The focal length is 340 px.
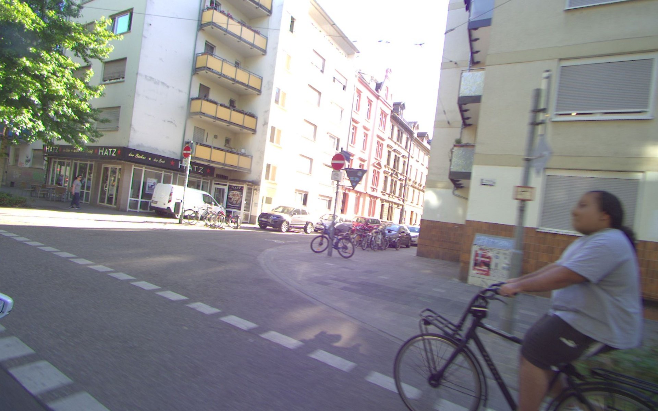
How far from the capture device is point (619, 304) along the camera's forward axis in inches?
80.5

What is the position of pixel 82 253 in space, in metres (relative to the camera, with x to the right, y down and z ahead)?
(-5.16, 0.79, 7.05)

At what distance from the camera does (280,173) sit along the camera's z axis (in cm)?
2588

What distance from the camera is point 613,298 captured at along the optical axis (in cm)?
208

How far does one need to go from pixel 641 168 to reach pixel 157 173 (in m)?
25.7

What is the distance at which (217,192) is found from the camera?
2430cm

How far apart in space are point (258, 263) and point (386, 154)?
118ft

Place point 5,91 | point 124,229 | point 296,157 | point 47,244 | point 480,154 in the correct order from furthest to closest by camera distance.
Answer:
point 296,157 > point 5,91 > point 124,229 > point 480,154 > point 47,244

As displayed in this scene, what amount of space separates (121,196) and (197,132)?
6.36 meters

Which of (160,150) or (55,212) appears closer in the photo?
(55,212)

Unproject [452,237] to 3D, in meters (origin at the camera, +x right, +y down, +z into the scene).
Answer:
(5.59, 1.01, 15.48)

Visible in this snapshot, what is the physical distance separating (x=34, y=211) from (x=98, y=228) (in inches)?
190

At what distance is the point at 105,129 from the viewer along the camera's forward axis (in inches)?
799

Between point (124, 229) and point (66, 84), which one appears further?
point (66, 84)

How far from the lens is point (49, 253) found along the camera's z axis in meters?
6.73

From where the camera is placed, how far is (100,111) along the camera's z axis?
58.5 feet

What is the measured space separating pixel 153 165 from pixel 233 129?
6202mm

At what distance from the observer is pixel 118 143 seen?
1918 centimetres

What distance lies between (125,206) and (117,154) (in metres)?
2.70

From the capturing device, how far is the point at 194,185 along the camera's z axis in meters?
23.2

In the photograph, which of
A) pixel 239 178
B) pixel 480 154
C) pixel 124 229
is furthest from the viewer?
pixel 239 178

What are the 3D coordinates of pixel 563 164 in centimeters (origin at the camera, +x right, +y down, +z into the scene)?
(587, -122, 852)

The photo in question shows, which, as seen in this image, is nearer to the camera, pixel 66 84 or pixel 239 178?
pixel 66 84
